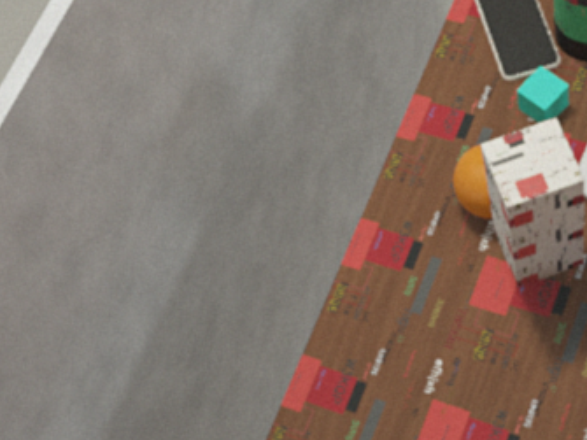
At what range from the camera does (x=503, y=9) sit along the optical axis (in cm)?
129.4

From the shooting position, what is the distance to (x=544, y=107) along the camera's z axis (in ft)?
3.904

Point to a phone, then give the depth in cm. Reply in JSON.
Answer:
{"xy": [516, 25], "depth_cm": 128.1}

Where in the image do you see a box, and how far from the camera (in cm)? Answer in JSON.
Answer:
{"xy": [537, 200], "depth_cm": 98.0}

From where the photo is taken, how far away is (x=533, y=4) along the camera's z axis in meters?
1.288

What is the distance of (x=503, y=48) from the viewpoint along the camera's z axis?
1.272 metres

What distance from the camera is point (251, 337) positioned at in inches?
63.65

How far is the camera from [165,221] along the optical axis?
1277 millimetres
